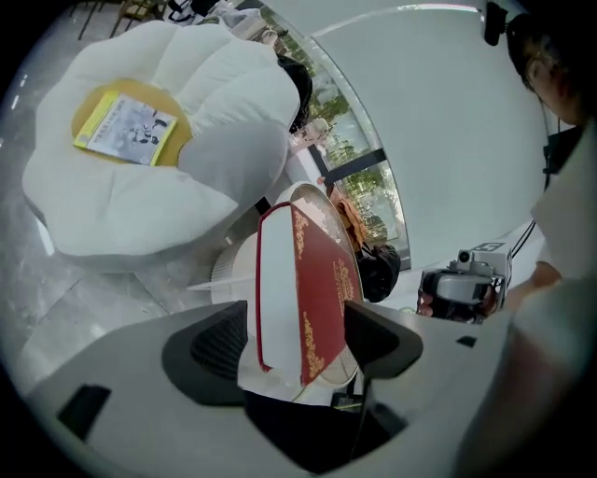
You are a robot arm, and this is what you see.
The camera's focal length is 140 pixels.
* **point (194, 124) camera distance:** 33.1 cm.
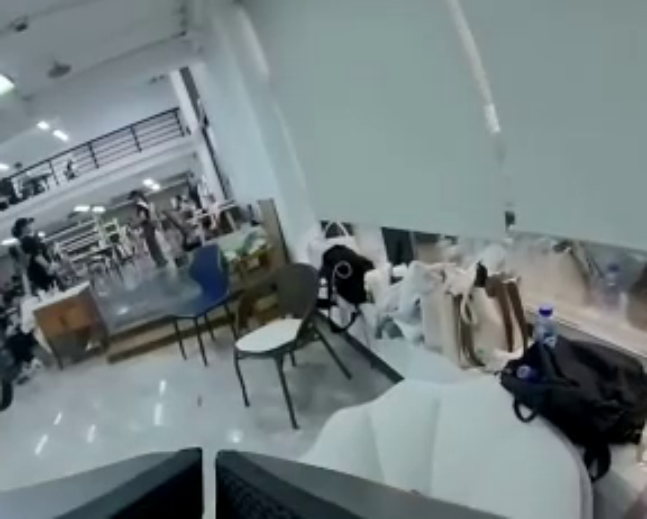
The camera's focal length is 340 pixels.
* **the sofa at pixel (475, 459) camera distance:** 72.5 cm.
